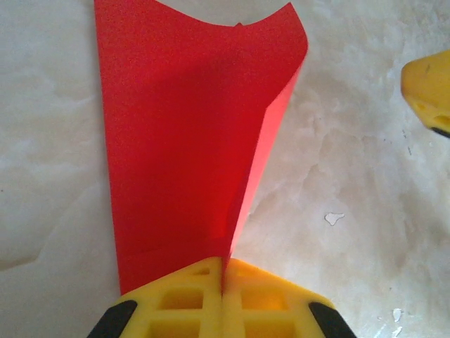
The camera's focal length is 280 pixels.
Question: Would you say the paper seen at column 183, row 141 is less than 10 cm from the gripper's fingertips? Yes or no?
Answer: yes

